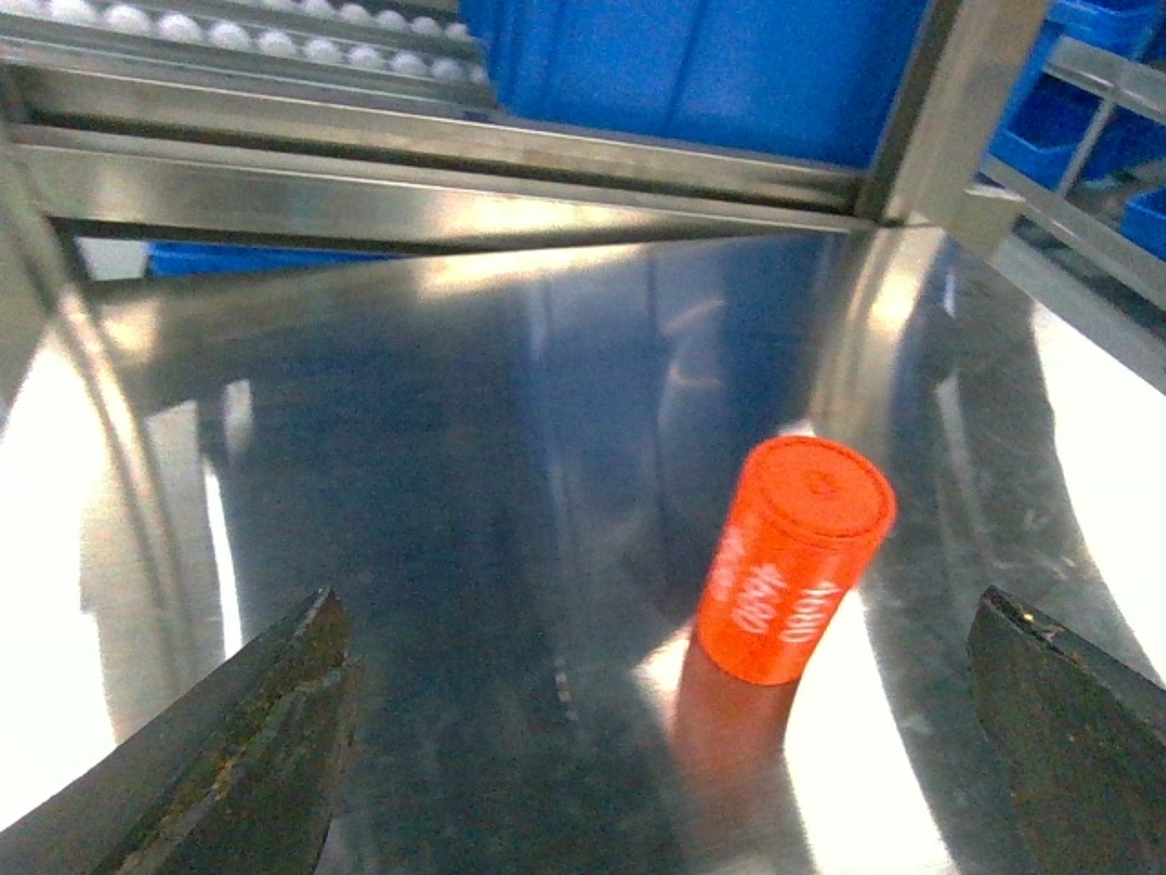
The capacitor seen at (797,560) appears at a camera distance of 0.224 metres.
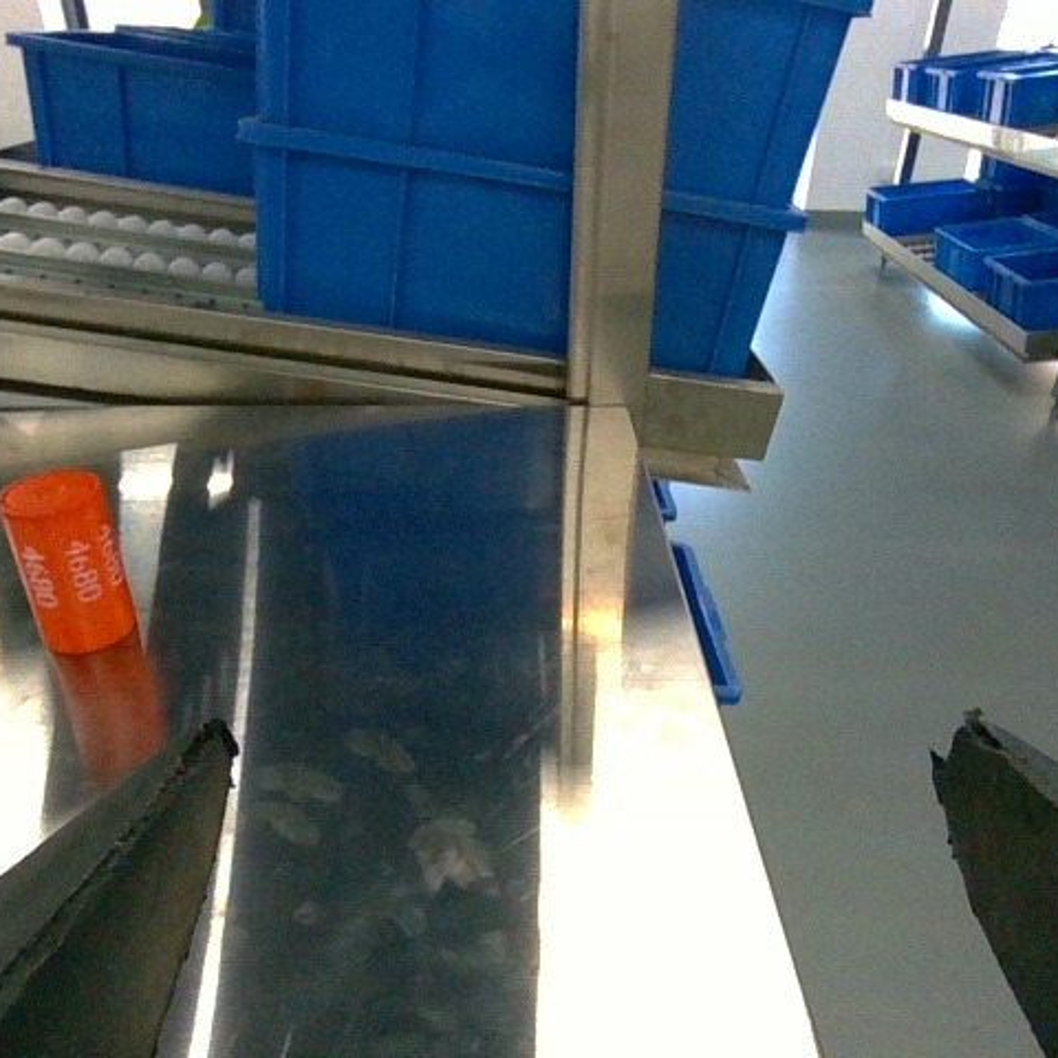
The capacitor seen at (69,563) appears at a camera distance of 0.421 metres.
